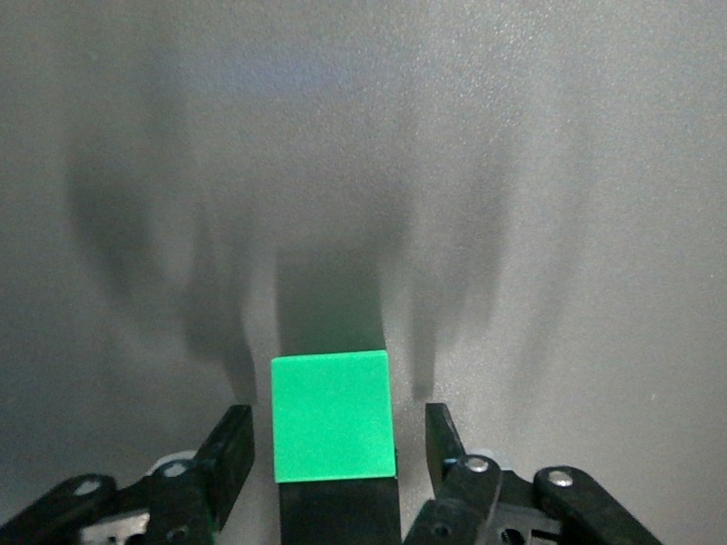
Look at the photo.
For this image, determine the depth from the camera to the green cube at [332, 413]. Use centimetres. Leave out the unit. 12.9
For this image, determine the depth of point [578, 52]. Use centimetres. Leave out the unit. 13.2
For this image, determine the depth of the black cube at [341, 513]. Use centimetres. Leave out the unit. 13.0
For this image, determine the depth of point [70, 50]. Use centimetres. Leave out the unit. 13.2
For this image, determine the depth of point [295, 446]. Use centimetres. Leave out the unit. 12.8
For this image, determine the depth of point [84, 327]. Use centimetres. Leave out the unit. 15.8
